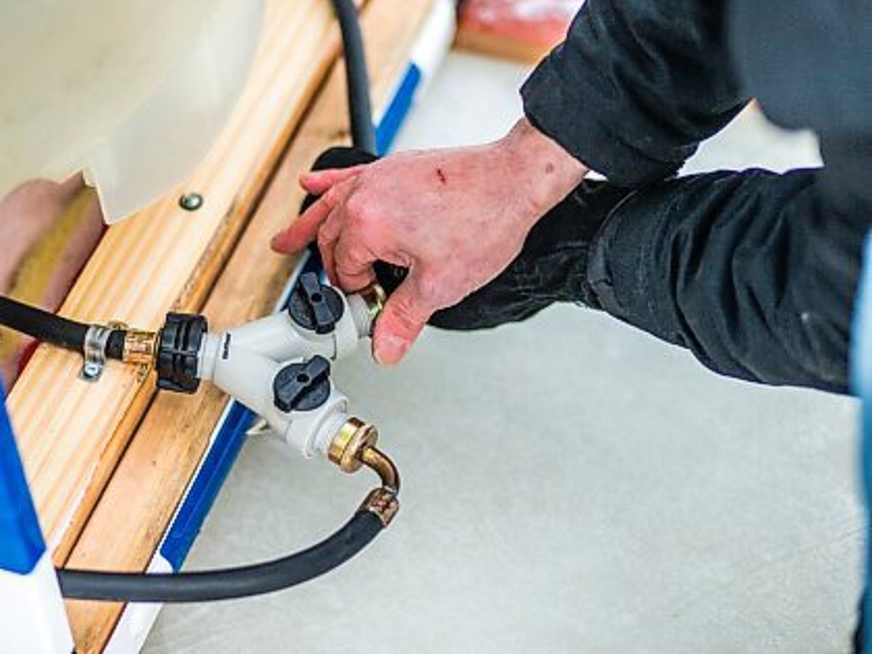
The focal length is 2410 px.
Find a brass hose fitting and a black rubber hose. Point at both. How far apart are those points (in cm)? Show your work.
Brass hose fitting: pixel (368, 455), depth ≈ 141.3 cm
Black rubber hose: pixel (225, 578), depth ≈ 134.6 cm
Gap in the image plane ≈ 10.3 cm
Depth gap = 141.3 - 134.6 = 6.7 cm
Distance = √(gap in the image plane² + depth gap²) = √(10.3² + 6.7²) = 12.3 cm
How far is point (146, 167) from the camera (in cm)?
148.2
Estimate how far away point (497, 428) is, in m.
1.602
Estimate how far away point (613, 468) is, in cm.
157.4
